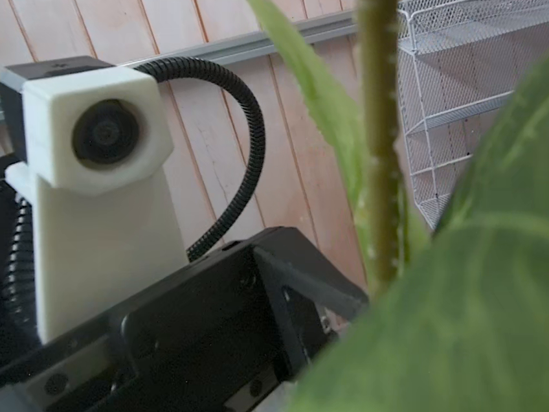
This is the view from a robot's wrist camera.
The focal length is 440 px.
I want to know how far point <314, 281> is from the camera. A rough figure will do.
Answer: The range from the camera to point <314, 281> is 16 cm.
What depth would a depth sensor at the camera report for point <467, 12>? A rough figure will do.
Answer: From the lens, point <467, 12> is about 50 cm away.
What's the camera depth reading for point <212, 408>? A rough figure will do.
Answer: Point <212, 408> sits 18 cm from the camera.
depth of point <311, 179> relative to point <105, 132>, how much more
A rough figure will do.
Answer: From the viewpoint, point <311, 179> is farther than point <105, 132> by approximately 54 cm.
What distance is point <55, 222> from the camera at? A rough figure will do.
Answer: Looking through the camera, point <55, 222> is about 16 cm away.
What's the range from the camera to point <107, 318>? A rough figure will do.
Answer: Relative to the camera, point <107, 318> sits at a depth of 16 cm.
